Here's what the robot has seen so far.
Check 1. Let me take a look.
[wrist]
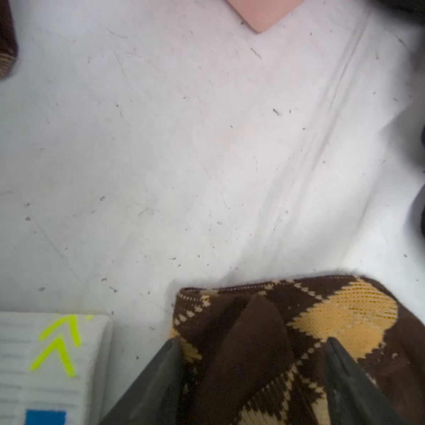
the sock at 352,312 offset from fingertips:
right: 0.04 m; up: 0.01 m; forward: 0.01 m
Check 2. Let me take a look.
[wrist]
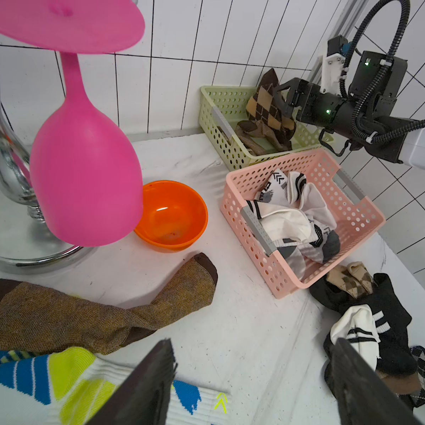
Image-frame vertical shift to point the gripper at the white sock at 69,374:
down
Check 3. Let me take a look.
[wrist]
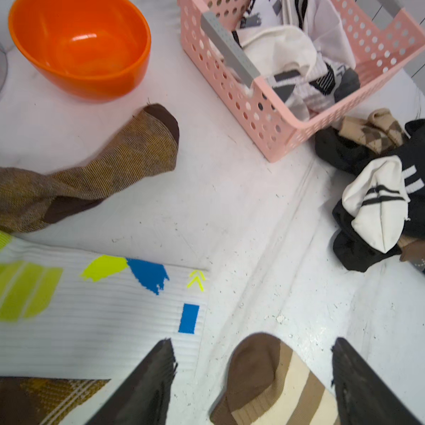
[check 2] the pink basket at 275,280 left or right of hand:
right
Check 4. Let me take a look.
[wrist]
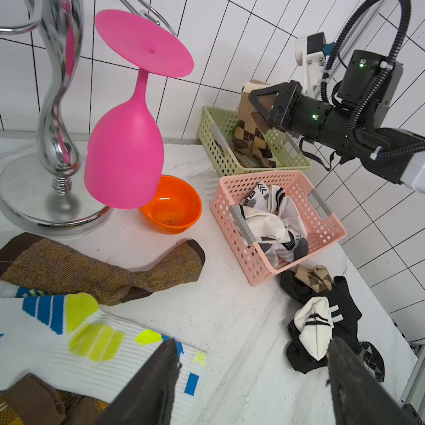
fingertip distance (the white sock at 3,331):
0.30 m
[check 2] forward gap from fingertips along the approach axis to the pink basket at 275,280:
0.23 m
